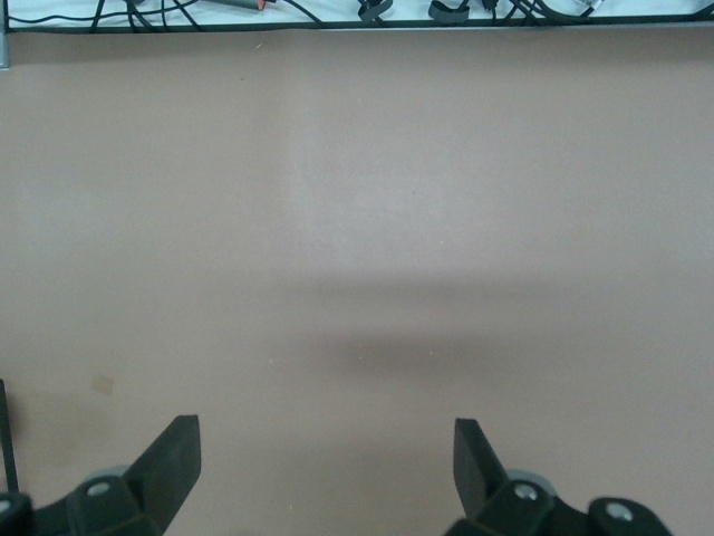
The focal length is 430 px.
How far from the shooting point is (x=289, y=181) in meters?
0.540

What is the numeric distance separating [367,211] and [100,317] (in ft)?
1.256

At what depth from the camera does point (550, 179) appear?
20.36 inches

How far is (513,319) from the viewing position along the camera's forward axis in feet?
1.747

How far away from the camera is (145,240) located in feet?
1.839

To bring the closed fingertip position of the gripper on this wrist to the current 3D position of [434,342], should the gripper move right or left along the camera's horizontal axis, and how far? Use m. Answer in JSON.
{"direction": "right", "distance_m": 0.105}

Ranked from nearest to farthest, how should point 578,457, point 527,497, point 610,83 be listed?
point 527,497
point 610,83
point 578,457

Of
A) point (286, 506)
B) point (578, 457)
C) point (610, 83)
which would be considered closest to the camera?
point (610, 83)

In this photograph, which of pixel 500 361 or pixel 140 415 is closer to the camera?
pixel 500 361

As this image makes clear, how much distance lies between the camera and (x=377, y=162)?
0.531 m

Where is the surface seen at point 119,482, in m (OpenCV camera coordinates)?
(-0.063, 0.056, 0.111)

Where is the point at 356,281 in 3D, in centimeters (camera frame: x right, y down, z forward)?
(-0.4, 1.5, 54.4)

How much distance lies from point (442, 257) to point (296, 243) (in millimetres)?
183

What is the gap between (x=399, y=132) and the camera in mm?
526

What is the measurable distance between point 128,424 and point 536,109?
66.4 centimetres

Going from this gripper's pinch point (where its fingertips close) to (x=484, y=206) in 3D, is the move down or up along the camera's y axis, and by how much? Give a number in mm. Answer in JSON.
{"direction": "up", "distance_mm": 137}

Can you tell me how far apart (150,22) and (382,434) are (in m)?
0.602

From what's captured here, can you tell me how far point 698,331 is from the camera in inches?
20.34

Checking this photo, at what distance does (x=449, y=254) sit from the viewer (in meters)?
0.532

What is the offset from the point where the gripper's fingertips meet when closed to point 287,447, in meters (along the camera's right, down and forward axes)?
(-0.085, 0.174, 0.403)

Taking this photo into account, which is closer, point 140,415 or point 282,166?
point 282,166

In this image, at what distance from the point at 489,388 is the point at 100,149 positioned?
585mm

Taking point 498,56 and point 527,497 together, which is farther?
point 498,56

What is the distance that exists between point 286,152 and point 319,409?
0.330 meters

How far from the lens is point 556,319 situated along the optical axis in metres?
0.529

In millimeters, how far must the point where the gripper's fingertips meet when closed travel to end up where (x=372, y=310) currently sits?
382

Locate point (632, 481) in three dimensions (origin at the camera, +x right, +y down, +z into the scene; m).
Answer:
(0.341, 0.266, 0.535)
